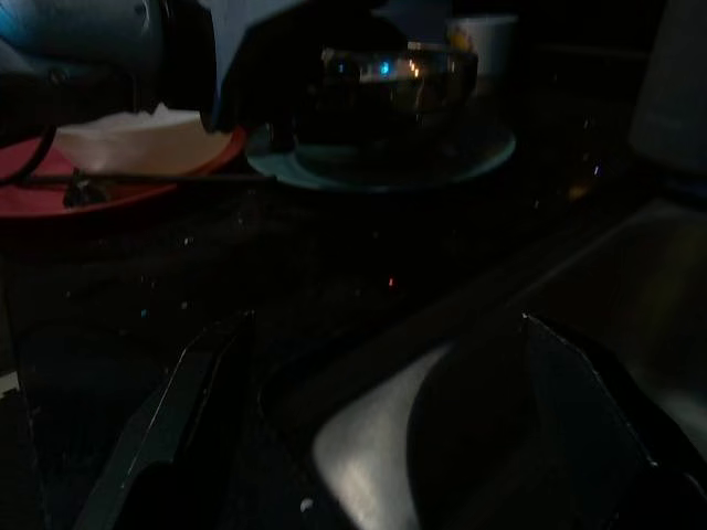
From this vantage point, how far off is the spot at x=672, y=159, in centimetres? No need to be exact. 34cm
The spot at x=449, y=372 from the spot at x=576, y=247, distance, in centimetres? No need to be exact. 14cm
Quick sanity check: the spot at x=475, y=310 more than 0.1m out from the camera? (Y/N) Y
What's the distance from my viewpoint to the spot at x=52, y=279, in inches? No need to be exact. 10in
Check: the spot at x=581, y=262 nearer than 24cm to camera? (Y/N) N
